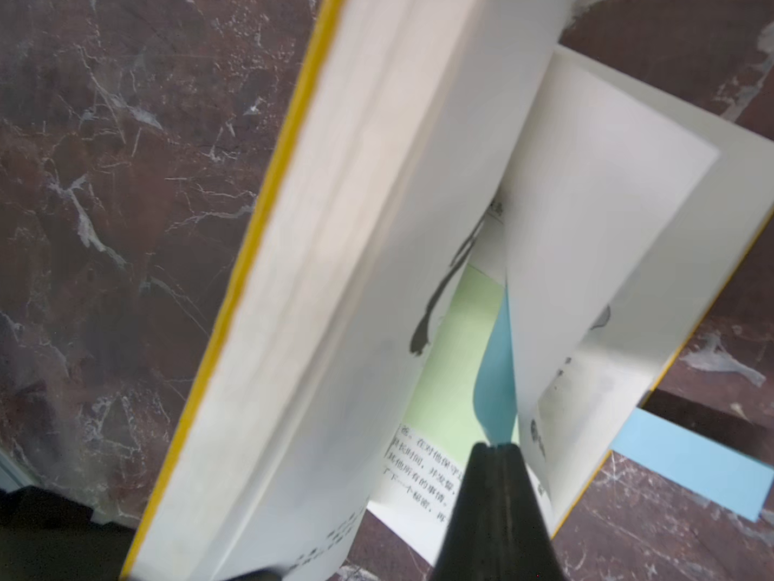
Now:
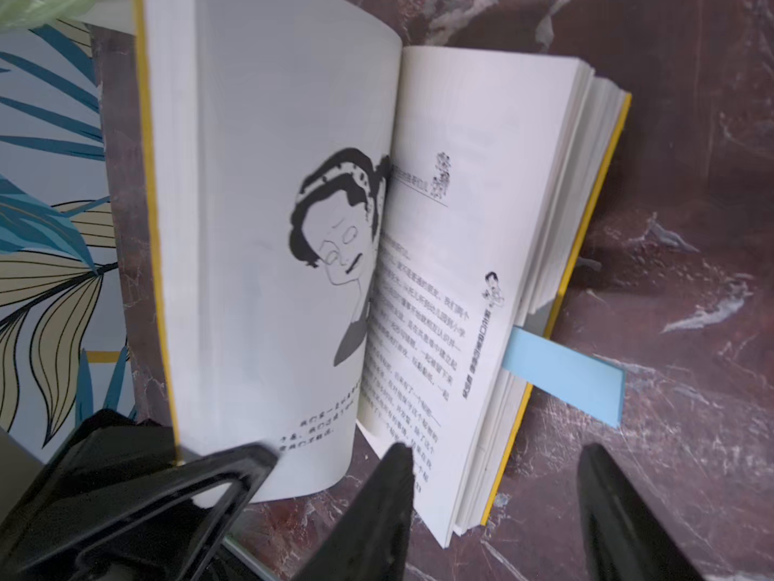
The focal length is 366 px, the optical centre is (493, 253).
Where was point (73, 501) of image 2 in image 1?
out of view
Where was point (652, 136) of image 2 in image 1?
out of view
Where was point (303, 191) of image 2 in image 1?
moved
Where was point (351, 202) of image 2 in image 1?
moved
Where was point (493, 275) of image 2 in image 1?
moved
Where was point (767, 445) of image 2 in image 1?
out of view
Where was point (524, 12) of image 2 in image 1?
out of view
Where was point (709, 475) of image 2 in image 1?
out of view
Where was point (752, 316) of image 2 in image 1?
out of view
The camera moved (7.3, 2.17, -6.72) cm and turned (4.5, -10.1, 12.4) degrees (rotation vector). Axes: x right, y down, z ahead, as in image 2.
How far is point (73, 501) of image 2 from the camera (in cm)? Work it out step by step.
Match in image 1: out of view, so can't triangulate
Estimated depth ≈ 14.2 cm
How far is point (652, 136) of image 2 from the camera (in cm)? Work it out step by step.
Match in image 1: out of view, so can't triangulate
Estimated depth ≈ 15.7 cm
